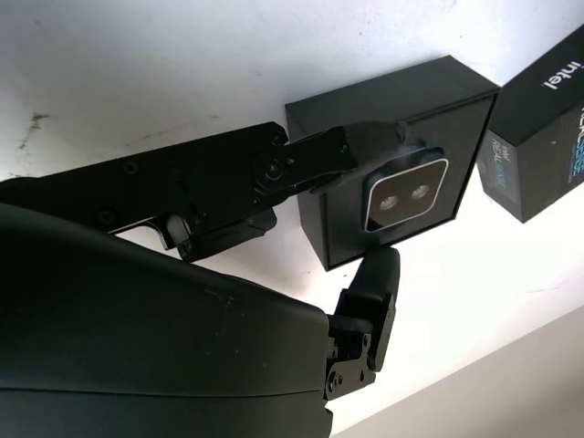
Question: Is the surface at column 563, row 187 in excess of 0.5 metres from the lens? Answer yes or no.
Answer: No.

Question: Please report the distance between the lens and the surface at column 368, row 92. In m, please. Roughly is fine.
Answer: The depth is 0.15 metres.

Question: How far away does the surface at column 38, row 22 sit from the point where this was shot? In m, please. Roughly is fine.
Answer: About 0.11 metres from the camera.

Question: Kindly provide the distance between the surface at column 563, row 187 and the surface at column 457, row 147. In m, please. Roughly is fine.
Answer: Straight line: 0.11 metres.

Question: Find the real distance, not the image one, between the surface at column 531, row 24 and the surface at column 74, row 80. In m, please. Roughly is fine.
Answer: Around 0.21 metres, point to point.

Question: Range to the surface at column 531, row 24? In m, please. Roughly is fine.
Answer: Approximately 0.18 metres.

